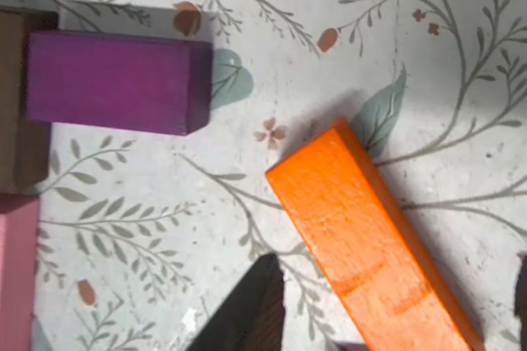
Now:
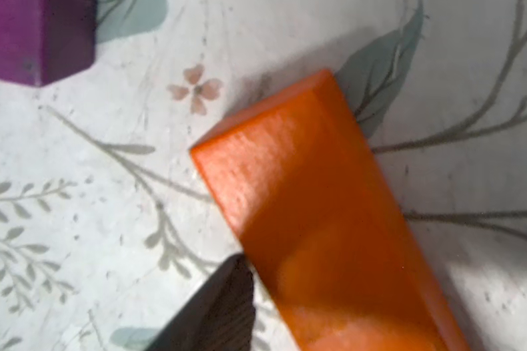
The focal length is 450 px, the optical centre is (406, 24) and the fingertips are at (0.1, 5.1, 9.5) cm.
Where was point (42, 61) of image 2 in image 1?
[186, 120]
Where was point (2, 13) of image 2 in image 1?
[166, 93]
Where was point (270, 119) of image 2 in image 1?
[313, 151]
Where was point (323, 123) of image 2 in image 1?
[343, 152]
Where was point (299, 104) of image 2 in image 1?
[329, 140]
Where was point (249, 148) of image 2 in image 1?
[302, 171]
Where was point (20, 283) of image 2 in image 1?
[156, 280]
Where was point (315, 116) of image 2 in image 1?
[338, 147]
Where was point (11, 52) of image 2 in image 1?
[169, 115]
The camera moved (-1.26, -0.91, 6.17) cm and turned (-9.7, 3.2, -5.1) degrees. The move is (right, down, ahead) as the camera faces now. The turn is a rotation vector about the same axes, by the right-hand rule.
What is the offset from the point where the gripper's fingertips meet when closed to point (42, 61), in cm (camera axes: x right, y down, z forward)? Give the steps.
Same point in image 1: (186, 120)
Lens distortion: small
Without the rotation = (186, 120) rotated by (9.7, -3.2, 5.1) degrees = (154, 23)
Parallax in x = 154 - 42 = 112 px
Pixels from centre = 154 - 406 = -252 px
Depth = (focal length * move right - pixels from centre * move ahead) / parallax = (450 * (-1.26) - (-252) * 6.17) / 112 = (-567 - (-1554.84)) / 112 = 987.84 / 112 = 8.8 cm
Right of the camera = (x - centre x) * depth / focal length = (42 - 406) * 8.8 / 450 = -7.1 cm
Down from the camera = (y - centre y) * depth / focal length = (61 - 24) * 8.8 / 450 = 0.7 cm
Offset = (right, down, depth) - fingertips = (-7.1, 0.7, 8.8) - (0.1, 5.1, 9.5) = (-7.2, -4.4, -0.7) cm
Between the fingers? no
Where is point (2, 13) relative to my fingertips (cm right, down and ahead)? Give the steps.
Same point in image 1: (166, 93)
Lens distortion: small
Without the rotation = (166, 93) rotated by (9.7, -3.2, 5.1) degrees = (133, -6)
Parallax in x = 133 - 2 = 131 px
Pixels from centre = 133 - 406 = -273 px
Depth = (focal length * move right - pixels from centre * move ahead) / parallax = (450 * (-1.26) - (-273) * 6.17) / 131 = (-567 - (-1684.41)) / 131 = 1117.41 / 131 = 8.5 cm
Right of the camera = (x - centre x) * depth / focal length = (2 - 406) * 8.5 / 450 = -7.6 cm
Down from the camera = (y - centre y) * depth / focal length = (13 - 24) * 8.5 / 450 = -0.2 cm
Offset = (right, down, depth) - fingertips = (-7.6, -0.2, 8.5) - (0.1, 5.1, 9.5) = (-7.7, -5.3, -1.0) cm
Between the fingers? no
